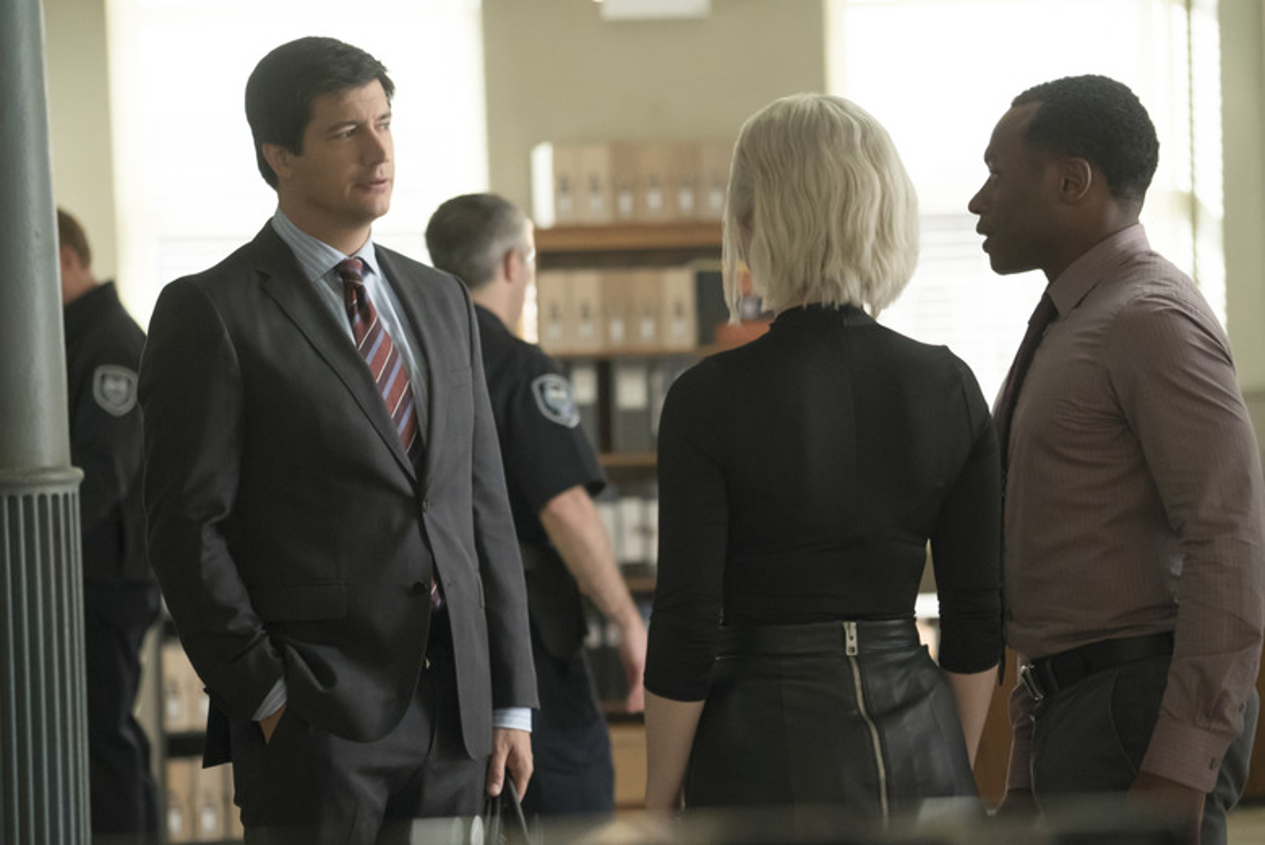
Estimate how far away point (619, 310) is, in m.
14.87
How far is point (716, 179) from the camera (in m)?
15.77
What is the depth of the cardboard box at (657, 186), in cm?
1495.2
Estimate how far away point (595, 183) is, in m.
15.65
